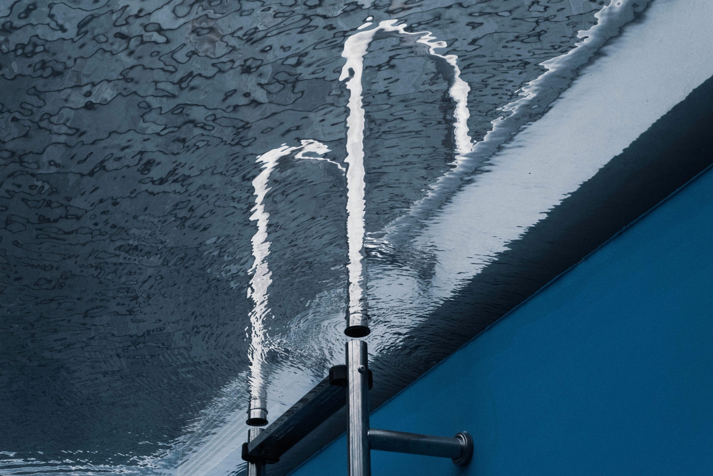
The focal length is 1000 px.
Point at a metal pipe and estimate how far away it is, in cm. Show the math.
Position in the image: (423, 444)
Endpoints: (368, 438), (472, 450)
Apparent span = √((472 - 368)² + (450 - 438)²) = 105 px
True span ≈ 14.0 cm
Depth = focal length · true span / apparent span = 1000 · 14.0 / 105 = 133.3 cm
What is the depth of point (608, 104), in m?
1.063
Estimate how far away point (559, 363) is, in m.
1.250
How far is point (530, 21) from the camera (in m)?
0.985
